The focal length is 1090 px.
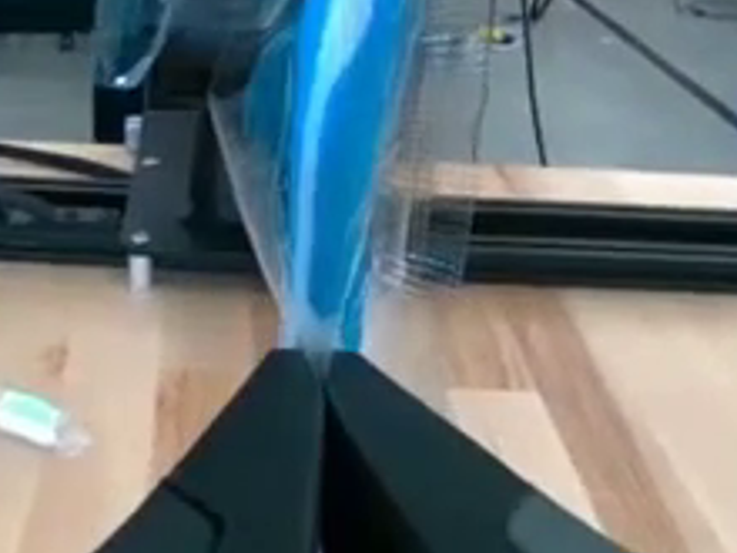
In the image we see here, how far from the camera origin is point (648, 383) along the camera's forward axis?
21.31 inches

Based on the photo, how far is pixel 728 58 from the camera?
14.664ft

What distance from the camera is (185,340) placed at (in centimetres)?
52.3

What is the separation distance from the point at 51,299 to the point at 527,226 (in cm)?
28.4

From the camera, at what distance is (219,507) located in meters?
0.07

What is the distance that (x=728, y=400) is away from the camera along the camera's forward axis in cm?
53.9

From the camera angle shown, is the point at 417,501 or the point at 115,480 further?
the point at 115,480

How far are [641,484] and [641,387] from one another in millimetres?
77

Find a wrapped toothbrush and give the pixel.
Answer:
(319,1)

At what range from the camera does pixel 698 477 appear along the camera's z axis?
48.1 cm

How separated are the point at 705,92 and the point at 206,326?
3828 millimetres

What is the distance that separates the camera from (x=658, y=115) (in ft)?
12.42

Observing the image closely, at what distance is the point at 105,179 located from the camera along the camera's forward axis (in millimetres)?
638

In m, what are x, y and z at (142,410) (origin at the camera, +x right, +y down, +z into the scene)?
(-0.099, 0.058, 0.466)

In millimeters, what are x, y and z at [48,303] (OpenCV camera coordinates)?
(-163, 14, 535)

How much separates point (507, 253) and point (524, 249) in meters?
0.01
